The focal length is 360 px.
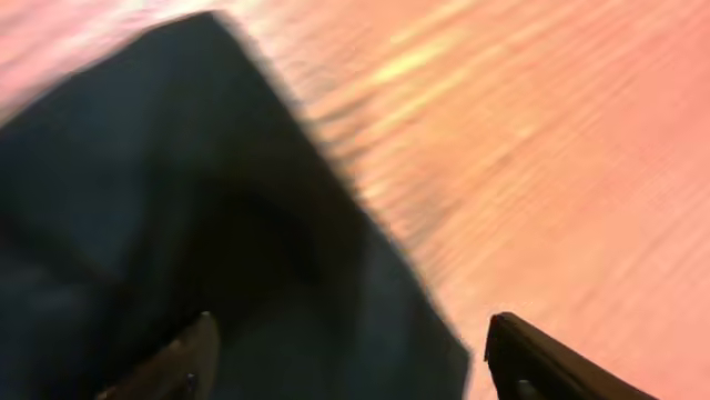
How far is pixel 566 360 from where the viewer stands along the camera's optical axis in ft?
0.22

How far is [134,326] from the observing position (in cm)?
12.9

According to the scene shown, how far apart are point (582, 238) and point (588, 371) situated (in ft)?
0.51

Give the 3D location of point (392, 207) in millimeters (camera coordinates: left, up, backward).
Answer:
(-18, -4, -159)

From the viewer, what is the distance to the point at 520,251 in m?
0.18

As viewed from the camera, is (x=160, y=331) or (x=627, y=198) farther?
(x=627, y=198)

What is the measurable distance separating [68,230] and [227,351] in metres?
0.07

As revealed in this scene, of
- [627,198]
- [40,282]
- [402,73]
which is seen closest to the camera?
[40,282]

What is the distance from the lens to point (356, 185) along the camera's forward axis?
0.15 metres

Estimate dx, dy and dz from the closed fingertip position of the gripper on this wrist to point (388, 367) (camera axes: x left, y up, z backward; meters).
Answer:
(-0.017, -0.042, -0.069)

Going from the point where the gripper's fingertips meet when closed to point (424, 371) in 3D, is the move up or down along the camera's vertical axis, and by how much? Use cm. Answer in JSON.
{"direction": "down", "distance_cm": 4.7}

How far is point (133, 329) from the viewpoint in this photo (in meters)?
0.13

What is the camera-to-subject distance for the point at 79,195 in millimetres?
117

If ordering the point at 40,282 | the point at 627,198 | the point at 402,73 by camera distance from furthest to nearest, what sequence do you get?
the point at 627,198, the point at 402,73, the point at 40,282

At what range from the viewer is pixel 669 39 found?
0.649ft

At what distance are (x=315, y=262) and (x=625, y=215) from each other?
0.580 feet

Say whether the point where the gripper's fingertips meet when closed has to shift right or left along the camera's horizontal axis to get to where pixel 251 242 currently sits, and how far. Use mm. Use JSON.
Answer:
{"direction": "left", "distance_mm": 38}

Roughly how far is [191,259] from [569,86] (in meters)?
0.19

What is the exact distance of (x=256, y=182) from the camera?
138 millimetres

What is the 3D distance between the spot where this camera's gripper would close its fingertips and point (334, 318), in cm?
6.1

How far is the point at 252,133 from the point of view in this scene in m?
0.14

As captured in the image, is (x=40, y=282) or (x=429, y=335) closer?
(x=40, y=282)

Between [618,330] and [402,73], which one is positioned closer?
[402,73]

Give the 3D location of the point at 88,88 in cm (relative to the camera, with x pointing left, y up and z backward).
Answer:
(8.7, 3.6, -11.8)

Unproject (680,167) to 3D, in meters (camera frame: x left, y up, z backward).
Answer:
(-0.193, 0.018, -0.209)

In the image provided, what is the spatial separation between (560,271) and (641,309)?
0.07 m

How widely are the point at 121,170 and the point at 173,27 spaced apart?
5.3 cm
